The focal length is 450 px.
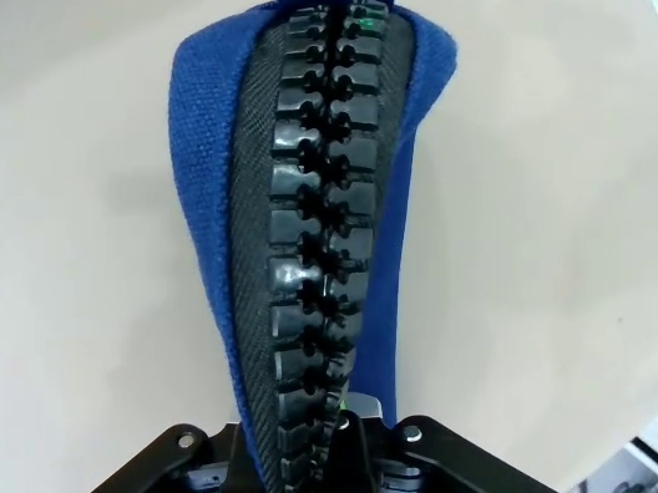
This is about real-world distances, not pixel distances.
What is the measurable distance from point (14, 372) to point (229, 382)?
111 mm

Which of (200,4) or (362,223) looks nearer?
(362,223)

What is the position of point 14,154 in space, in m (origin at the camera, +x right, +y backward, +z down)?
(-0.138, -0.162, -0.041)

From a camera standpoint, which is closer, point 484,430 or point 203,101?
point 203,101

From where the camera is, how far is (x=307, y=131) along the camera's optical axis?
0.071 metres

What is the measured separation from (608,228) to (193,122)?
244mm

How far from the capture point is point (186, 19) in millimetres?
168

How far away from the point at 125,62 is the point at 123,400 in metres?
0.155

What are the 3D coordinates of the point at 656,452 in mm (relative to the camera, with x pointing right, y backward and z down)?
(1044, -1052, 646)

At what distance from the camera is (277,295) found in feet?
0.241

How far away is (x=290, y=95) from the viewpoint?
0.072m

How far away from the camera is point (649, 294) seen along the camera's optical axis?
0.249m

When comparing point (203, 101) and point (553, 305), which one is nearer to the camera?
point (203, 101)

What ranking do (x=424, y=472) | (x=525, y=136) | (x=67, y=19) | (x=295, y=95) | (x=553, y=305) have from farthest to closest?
1. (x=553, y=305)
2. (x=525, y=136)
3. (x=67, y=19)
4. (x=424, y=472)
5. (x=295, y=95)

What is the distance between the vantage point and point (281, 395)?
7.6cm

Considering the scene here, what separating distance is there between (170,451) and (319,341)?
54 mm

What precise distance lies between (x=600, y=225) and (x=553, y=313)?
5.7 centimetres

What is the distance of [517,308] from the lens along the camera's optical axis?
8.87 inches

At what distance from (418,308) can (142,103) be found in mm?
156

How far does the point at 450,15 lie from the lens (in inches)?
7.48

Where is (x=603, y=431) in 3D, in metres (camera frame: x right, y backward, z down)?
(0.200, -0.265, 0.132)

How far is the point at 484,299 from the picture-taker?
0.220 meters

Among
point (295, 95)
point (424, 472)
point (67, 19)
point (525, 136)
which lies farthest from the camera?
point (525, 136)
